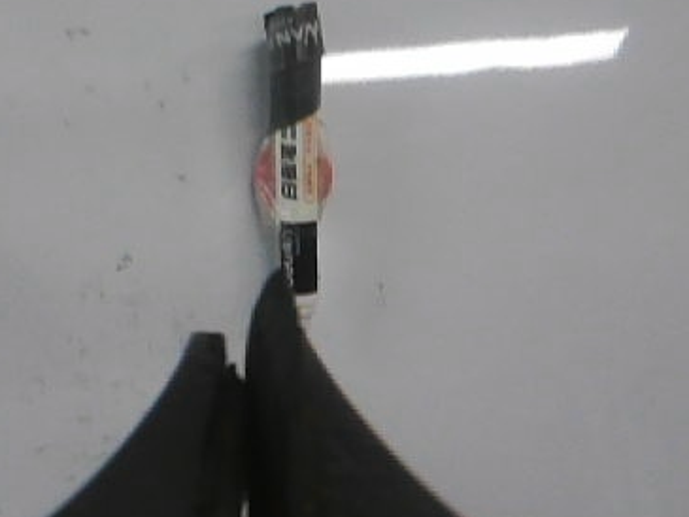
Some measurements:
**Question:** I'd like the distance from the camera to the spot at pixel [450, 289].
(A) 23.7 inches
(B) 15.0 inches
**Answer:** (B) 15.0 inches

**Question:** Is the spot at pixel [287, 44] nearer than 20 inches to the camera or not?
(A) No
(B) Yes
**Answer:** (B) Yes

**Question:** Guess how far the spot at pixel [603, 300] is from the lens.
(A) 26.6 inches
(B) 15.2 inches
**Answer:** (B) 15.2 inches

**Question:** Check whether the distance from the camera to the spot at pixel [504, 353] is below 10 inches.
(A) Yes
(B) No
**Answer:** (B) No

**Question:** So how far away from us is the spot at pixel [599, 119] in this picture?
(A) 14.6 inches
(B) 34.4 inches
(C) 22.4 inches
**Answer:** (A) 14.6 inches

